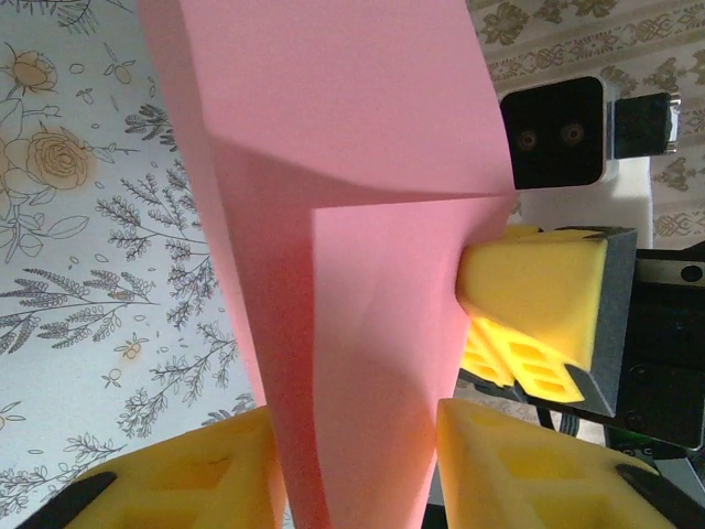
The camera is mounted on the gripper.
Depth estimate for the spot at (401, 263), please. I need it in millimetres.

I'd estimate 86 mm.

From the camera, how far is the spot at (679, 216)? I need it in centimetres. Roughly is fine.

Close to 59 cm.

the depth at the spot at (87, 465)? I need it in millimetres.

196 mm, roughly.

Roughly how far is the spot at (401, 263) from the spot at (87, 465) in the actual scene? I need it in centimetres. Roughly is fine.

Straight line: 20 cm.

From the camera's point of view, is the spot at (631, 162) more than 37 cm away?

Nope.

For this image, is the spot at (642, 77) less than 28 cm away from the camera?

Nope.

